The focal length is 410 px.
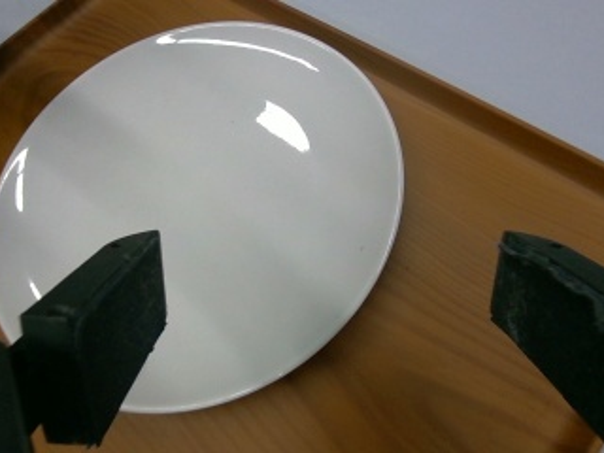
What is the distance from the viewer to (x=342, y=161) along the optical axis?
0.633 feet

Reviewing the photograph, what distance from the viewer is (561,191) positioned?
0.602 ft

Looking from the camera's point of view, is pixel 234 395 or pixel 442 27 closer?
pixel 234 395

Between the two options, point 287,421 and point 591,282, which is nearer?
point 591,282

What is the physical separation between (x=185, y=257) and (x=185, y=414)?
0.068m

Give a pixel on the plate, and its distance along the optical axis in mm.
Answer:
(197, 208), 203 mm

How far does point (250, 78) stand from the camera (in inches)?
8.76

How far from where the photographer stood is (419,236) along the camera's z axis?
0.606 ft

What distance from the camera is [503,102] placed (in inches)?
8.22

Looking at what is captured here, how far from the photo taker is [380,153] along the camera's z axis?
0.605ft

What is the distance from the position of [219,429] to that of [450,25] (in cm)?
24.0

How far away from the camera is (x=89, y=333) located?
6.4 cm

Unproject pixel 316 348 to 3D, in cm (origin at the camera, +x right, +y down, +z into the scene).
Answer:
(0.5, 4.5, 15.2)

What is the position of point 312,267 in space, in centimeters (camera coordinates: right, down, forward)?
(0.4, 1.8, 17.8)

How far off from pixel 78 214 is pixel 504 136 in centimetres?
21.5

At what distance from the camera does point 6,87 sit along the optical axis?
0.266m

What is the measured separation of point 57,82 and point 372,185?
0.219 m

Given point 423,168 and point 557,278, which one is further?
point 423,168
